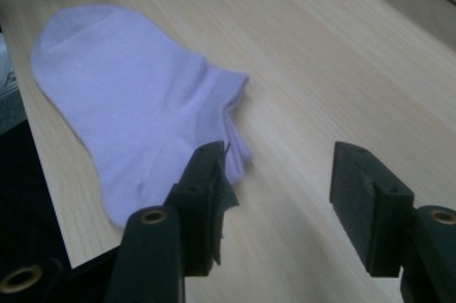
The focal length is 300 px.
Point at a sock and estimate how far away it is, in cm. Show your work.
Location: (143, 99)
Edges: (77, 133), (209, 63)
Size in the image = sqrt((209 - 77)^2 + (133 - 63)^2) = 149 px
True size ≈ 8.8 cm
Depth = focal length * true size / size in the image = 300 * 8.8 / 149 = 17.7 cm
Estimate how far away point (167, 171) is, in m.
0.156
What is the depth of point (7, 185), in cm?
28.4
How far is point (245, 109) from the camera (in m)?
0.174
